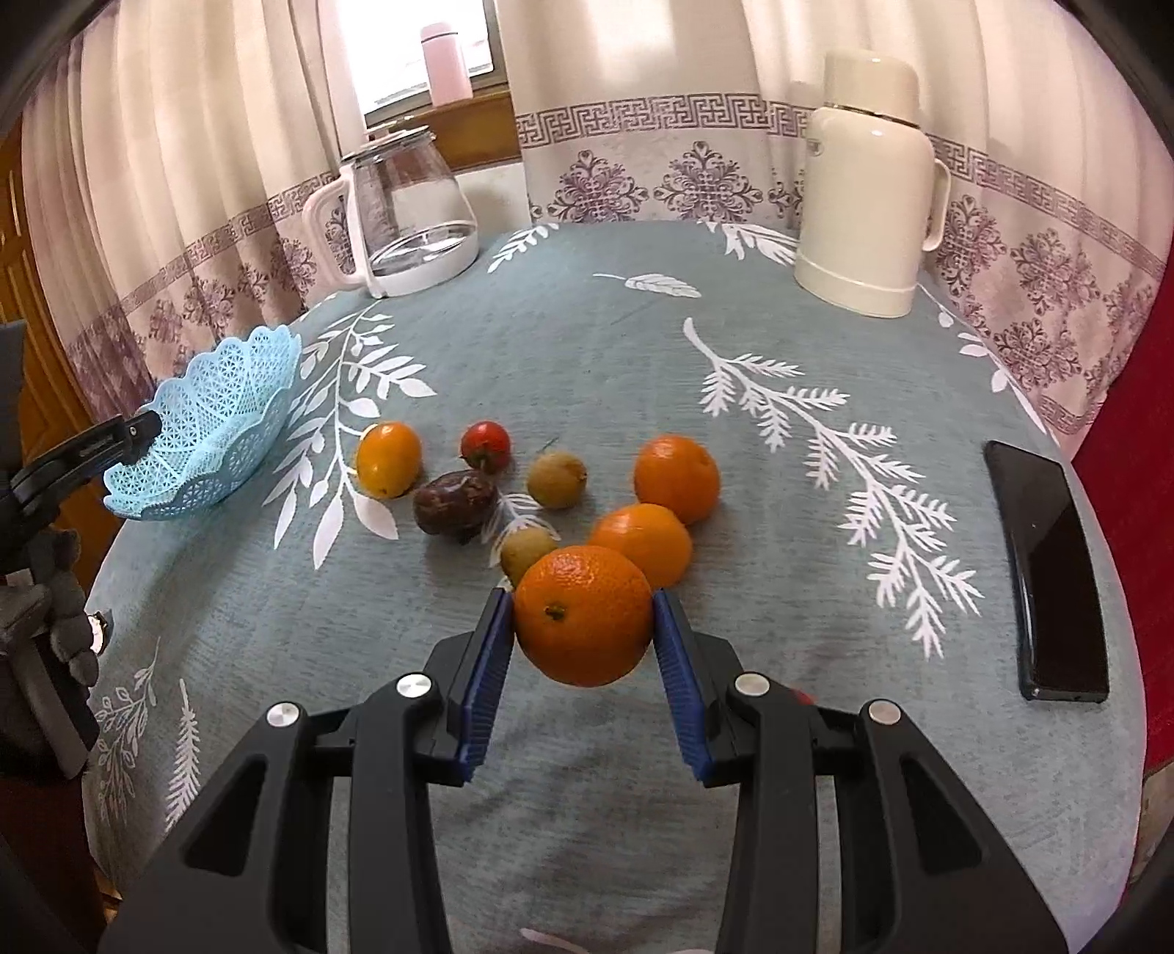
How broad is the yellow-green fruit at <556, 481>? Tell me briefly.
2.6 cm wide.
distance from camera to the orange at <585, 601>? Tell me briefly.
Close to 10.7 cm.
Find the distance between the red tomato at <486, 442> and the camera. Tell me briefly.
It's about 23.0 cm away.
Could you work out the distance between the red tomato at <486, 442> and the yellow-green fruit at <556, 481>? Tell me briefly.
That's roughly 5.0 cm.
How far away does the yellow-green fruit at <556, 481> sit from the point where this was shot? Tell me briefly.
About 20.4 cm from the camera.
